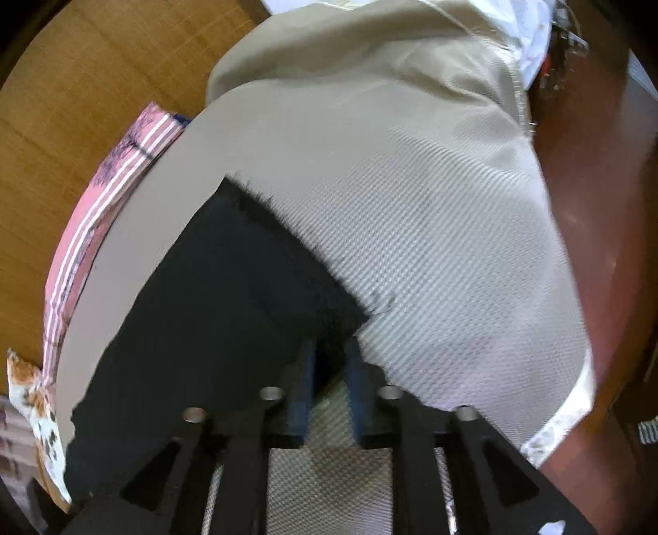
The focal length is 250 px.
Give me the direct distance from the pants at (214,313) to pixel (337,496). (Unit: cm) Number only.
13.2
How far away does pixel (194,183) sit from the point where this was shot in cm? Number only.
25.7
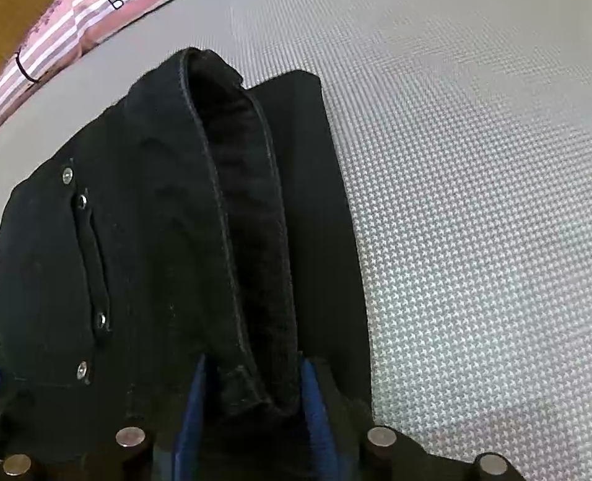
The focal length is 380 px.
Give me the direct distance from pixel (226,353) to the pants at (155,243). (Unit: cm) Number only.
5.7
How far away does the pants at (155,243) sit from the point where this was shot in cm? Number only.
14.7
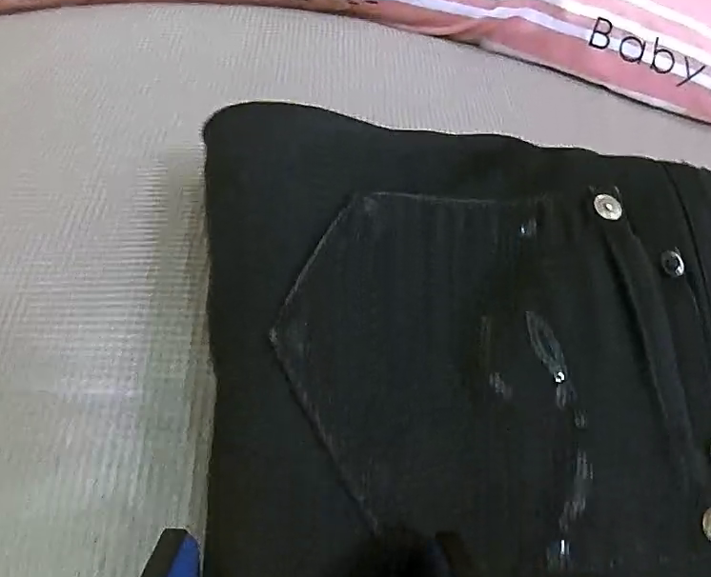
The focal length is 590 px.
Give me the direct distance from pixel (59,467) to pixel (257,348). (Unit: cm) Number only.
7.1
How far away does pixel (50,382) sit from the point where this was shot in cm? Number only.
16.5
